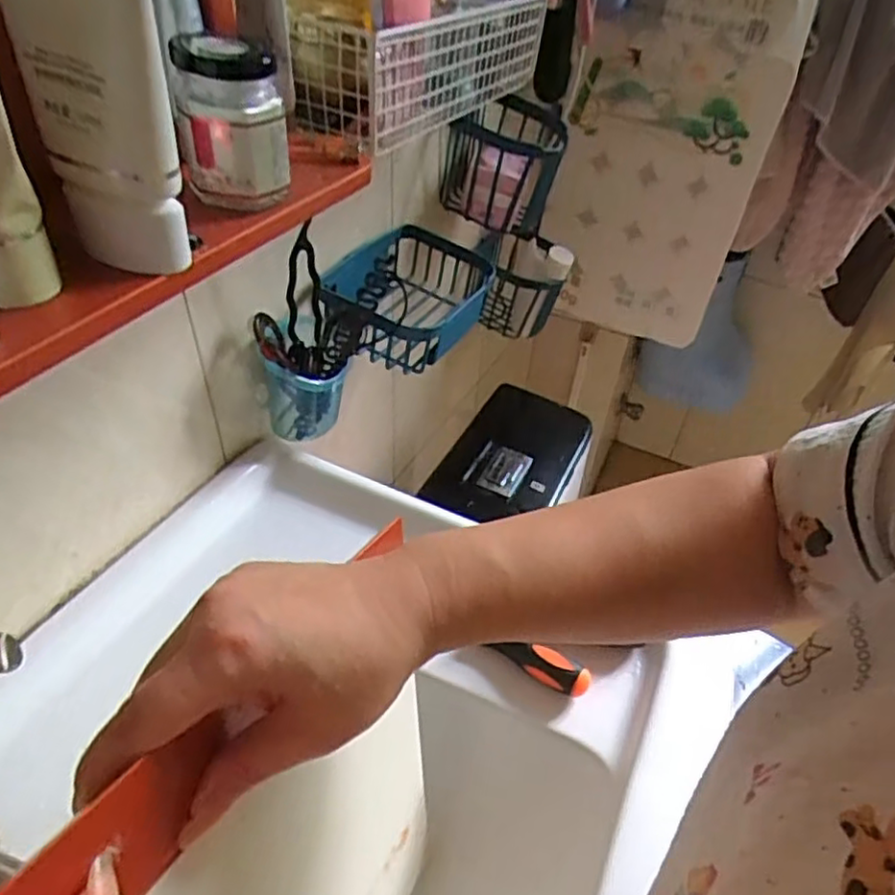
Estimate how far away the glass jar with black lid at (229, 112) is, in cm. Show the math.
Opposite edges: (217, 35), (245, 212)
Real size ~ 9.2 cm
Size in pixels = sqrt((245 - 217)**2 + (212 - 35)**2) = 179 px
Focal length ~ 670 px
Distance from the camera = focal length * real size / size in pixels = 670 * 9.2 / 179 = 34.4 cm
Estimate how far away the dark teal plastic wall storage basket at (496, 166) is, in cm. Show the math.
Opposite edges: (522, 96), (478, 226)
Real size ~ 16.4 cm
Size in pixels = sqrt((522 - 478)**2 + (226 - 96)**2) = 137 px
Distance from the camera = focal length * real size / size in pixels = 670 * 16.4 / 137 = 80.2 cm
